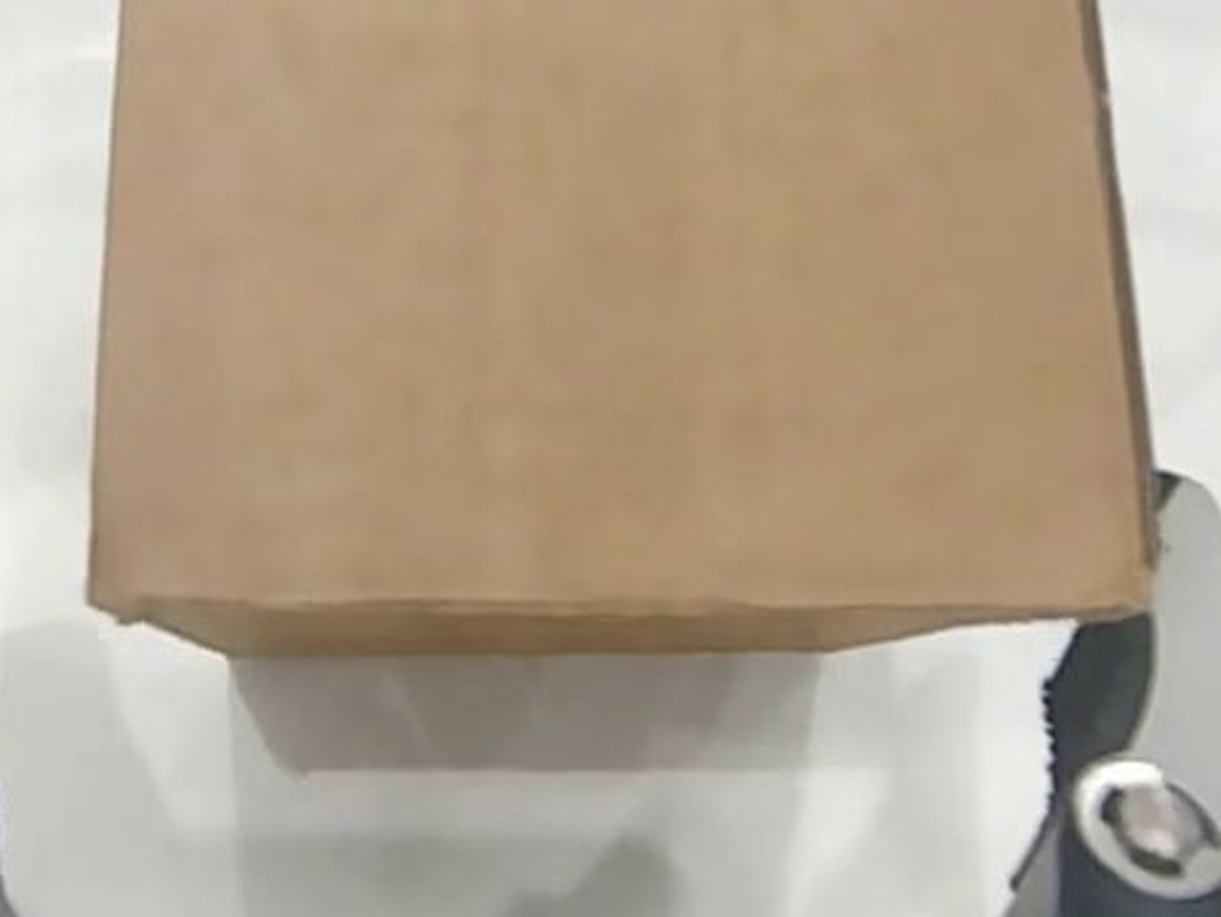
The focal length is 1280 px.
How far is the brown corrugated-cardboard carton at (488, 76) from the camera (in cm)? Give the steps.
True size ≈ 7.9 cm
Edges: (117, 67), (1103, 92)
Size in pixels = sqrt((1103 - 117)^2 + (92 - 67)^2) = 986 px
Depth = focal length * true size / size in pixels = 1280 * 7.9 / 986 = 10.3 cm
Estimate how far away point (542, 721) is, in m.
0.167
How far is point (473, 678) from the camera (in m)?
0.170
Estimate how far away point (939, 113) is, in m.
0.102
